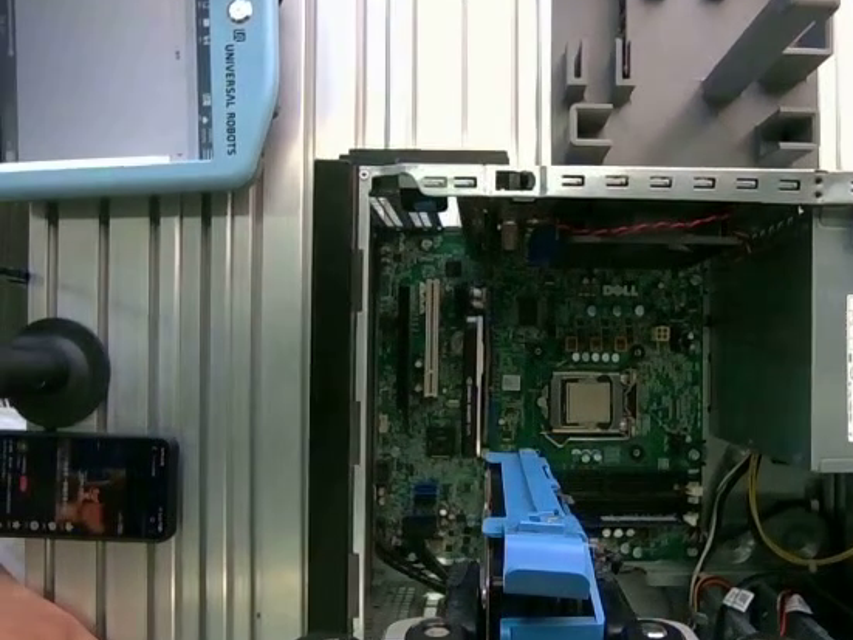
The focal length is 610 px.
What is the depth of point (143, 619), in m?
0.467
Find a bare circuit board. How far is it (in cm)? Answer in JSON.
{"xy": [579, 363], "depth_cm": 45.7}
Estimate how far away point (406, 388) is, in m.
0.452
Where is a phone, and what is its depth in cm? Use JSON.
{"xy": [70, 485], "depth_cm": 45.6}
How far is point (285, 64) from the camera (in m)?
0.476
